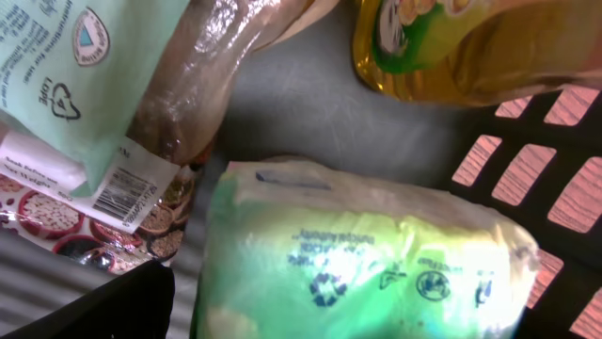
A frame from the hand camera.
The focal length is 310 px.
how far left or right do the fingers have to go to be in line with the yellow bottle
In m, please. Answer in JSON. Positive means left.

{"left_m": -0.044}

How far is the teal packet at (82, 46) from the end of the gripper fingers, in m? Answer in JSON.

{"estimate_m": 0.085}

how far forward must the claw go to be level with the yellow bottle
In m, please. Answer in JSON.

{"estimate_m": 0.017}

